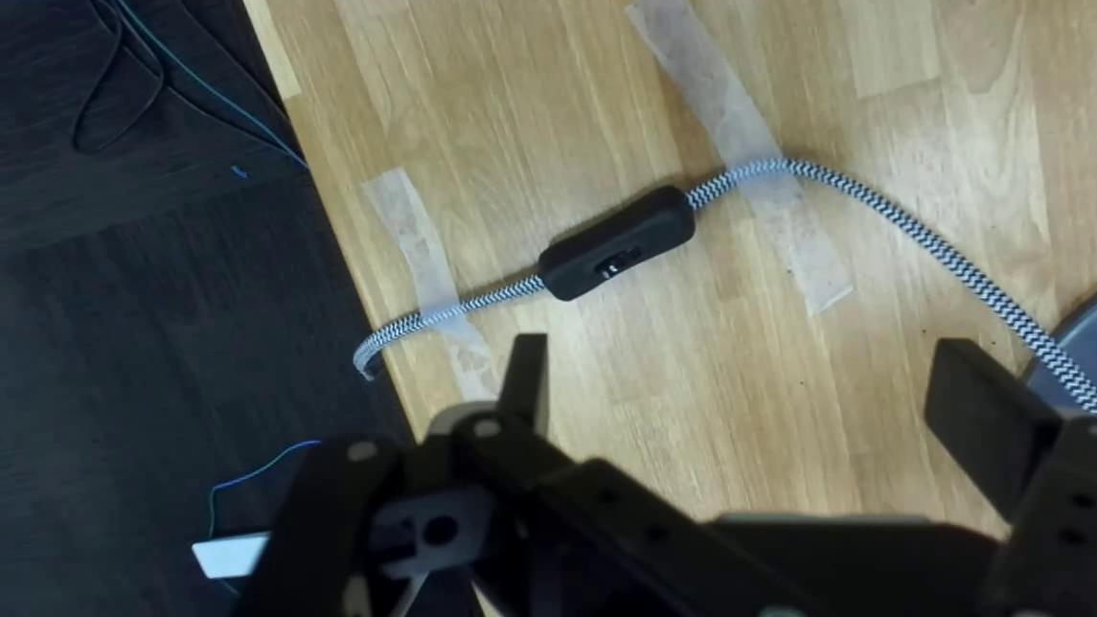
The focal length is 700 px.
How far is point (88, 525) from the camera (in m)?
1.384
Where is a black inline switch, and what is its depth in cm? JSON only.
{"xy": [645, 230], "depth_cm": 23.6}
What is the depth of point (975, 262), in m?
0.244
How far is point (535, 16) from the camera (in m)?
0.240
